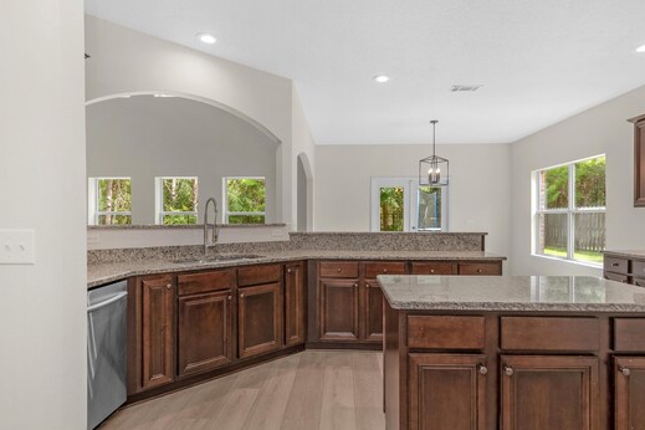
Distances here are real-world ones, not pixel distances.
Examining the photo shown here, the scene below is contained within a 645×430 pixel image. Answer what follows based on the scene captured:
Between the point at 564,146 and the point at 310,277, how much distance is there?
4677 millimetres

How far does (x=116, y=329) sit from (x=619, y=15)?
3.98 m

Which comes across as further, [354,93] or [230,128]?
[230,128]

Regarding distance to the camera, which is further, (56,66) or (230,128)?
(230,128)

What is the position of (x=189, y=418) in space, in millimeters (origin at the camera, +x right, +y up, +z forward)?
(-784, -1200, 2450)

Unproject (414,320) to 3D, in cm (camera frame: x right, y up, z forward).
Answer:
(36, -41, 162)

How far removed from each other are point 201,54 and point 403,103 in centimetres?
270

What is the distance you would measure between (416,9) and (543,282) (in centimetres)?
208

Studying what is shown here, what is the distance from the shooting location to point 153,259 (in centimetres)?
334

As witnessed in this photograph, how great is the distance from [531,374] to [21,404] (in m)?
1.87

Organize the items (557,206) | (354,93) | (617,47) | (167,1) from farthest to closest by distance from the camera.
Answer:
(557,206), (354,93), (617,47), (167,1)

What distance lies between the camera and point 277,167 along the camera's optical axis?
444 centimetres

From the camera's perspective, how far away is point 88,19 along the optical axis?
10.2 ft

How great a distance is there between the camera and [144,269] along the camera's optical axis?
2681 mm

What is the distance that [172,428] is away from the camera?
7.66 ft

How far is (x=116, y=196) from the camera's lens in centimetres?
731

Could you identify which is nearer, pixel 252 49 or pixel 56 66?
pixel 56 66

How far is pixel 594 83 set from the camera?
4.52 meters

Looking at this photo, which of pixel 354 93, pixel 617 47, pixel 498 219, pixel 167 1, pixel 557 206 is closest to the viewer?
pixel 167 1

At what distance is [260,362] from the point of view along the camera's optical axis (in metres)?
3.37

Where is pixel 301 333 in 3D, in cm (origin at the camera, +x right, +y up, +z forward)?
(-19, -105, 368)

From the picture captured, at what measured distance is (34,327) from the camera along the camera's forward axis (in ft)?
4.89

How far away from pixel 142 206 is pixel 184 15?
4740mm
